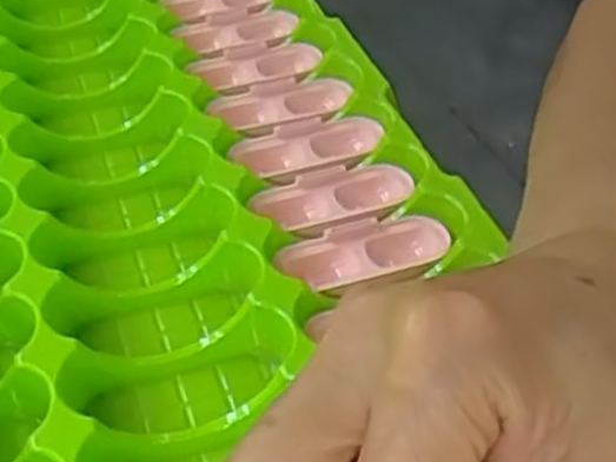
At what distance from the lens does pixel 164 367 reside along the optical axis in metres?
0.306

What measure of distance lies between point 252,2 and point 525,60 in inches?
56.32

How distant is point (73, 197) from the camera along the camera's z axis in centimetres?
36.2

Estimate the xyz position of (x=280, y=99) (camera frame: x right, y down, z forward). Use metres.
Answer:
(-0.012, -0.056, 0.398)

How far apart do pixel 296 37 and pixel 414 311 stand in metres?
0.277

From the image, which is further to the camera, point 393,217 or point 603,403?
point 393,217

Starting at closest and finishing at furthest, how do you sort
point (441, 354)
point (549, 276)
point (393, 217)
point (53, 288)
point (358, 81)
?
point (441, 354) → point (549, 276) → point (53, 288) → point (393, 217) → point (358, 81)

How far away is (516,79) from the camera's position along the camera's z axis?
1.741 metres

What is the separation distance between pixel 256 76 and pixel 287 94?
0.072ft

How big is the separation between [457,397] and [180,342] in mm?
167

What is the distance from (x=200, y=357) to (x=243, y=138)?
0.102 meters

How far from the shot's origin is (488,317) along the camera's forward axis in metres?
0.170

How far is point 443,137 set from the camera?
5.492ft

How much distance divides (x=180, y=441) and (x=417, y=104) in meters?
1.444

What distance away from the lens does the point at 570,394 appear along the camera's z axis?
173 millimetres

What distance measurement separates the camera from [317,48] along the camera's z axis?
0.416 m

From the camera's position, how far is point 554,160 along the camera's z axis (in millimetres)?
282

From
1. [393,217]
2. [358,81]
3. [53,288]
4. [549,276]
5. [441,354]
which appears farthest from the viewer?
[358,81]

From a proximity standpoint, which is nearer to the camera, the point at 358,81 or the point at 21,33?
the point at 358,81

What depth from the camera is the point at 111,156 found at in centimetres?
39.2

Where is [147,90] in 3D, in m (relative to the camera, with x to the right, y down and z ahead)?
(-0.072, -0.063, 0.412)

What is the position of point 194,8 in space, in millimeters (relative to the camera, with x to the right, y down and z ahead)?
(-55, -108, 448)

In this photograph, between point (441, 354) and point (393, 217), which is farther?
point (393, 217)
